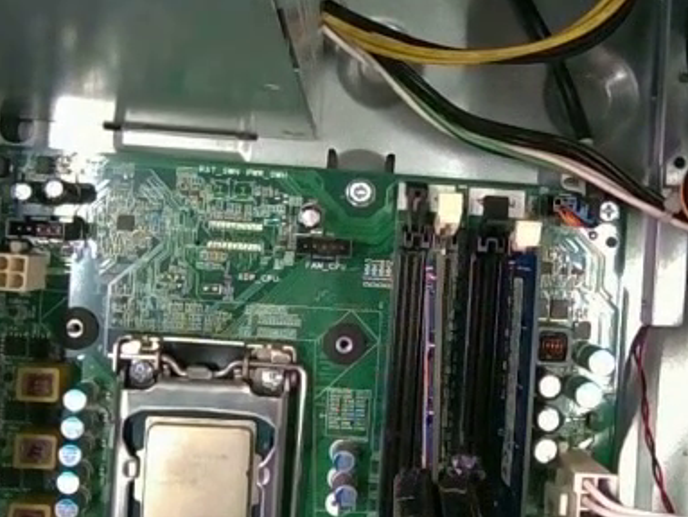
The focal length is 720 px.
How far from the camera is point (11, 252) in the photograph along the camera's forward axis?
20.4cm

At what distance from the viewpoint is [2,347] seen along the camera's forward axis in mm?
205

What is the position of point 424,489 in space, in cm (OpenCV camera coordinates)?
(1.6, 4.4, 13.9)

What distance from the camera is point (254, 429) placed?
201mm

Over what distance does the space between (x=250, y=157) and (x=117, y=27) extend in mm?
105

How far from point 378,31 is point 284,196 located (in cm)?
5.3

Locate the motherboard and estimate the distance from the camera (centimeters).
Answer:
(232, 248), 20.5 centimeters

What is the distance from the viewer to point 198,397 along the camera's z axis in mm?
201

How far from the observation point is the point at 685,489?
8.79 inches

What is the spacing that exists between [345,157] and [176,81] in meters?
0.080

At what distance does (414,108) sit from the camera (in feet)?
0.647

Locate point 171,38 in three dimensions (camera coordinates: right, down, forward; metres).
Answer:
(-0.026, -0.033, 0.106)

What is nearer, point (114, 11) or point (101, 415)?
point (114, 11)

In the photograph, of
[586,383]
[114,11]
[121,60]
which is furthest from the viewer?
[586,383]

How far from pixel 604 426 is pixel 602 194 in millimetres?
68

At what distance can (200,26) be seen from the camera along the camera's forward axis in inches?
3.84

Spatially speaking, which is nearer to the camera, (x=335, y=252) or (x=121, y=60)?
(x=121, y=60)

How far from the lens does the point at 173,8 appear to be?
0.091 m
